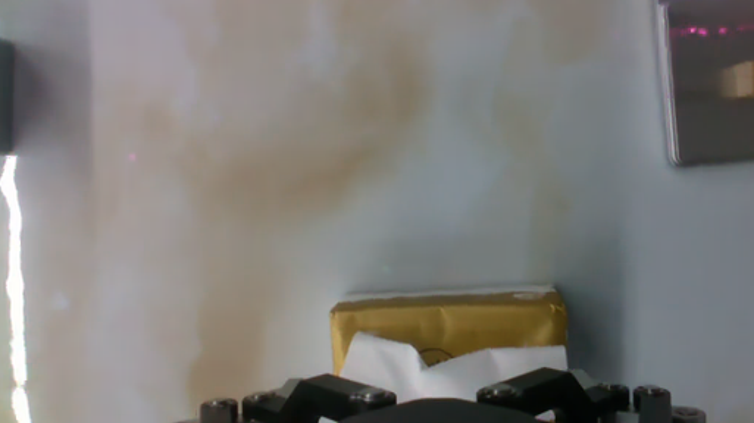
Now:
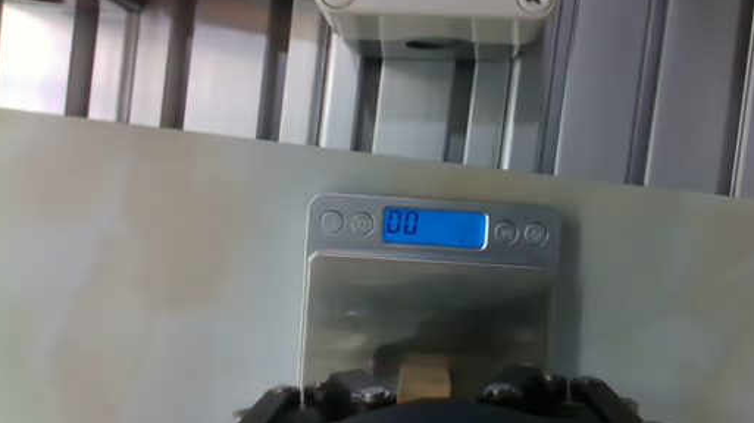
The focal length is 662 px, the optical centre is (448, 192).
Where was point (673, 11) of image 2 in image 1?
out of view
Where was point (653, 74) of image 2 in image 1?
out of view
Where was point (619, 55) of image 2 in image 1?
out of view
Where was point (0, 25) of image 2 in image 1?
out of view
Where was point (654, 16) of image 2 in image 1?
out of view
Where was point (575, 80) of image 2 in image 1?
out of view
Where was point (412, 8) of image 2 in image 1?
out of view
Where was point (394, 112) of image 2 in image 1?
out of view
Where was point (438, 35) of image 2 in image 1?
out of view
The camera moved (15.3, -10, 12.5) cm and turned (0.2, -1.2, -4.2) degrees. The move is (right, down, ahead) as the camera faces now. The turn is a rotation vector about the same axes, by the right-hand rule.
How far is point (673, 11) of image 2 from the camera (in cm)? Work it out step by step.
Same point in image 1: out of view, so can't triangulate
Depth by eye: about 28.3 cm
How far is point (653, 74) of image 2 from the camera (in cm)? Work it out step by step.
Same point in image 1: out of view, so can't triangulate
Depth by eye: about 28.4 cm
